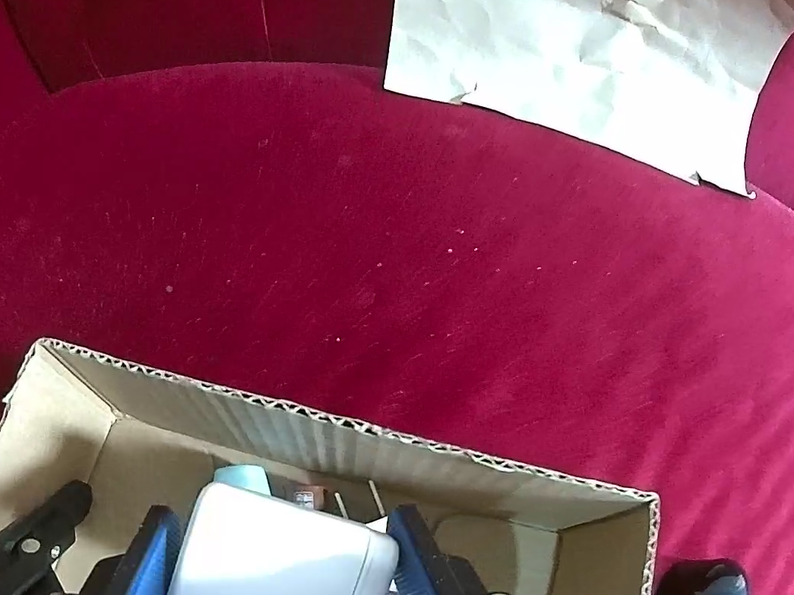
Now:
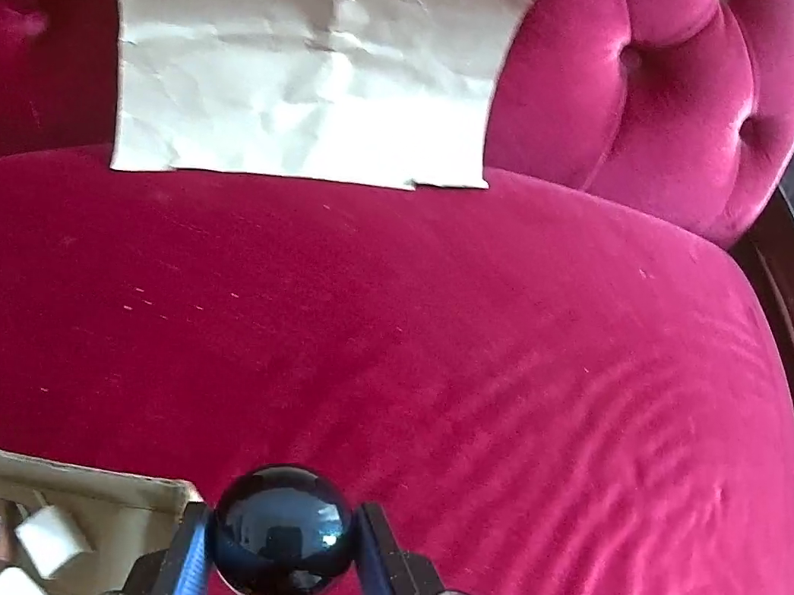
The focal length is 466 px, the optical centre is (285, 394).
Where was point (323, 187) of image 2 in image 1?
[624, 162]
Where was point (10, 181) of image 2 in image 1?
[234, 86]
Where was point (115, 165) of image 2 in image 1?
[389, 85]
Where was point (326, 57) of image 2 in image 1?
[620, 25]
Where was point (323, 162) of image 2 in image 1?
[619, 135]
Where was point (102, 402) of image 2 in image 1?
[430, 370]
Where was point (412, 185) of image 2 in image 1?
[697, 180]
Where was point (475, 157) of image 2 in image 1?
[739, 165]
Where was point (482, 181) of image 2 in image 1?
[746, 191]
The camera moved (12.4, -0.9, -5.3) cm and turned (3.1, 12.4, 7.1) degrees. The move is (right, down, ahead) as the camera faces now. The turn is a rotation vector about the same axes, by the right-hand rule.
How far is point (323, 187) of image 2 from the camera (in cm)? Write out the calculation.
In image 1: (624, 162)
Lens distortion: too large to triangulate
Estimated depth ~ 32.3 cm
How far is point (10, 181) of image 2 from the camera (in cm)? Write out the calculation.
In image 1: (234, 86)
Lens distortion: too large to triangulate
Estimated depth ~ 34.1 cm
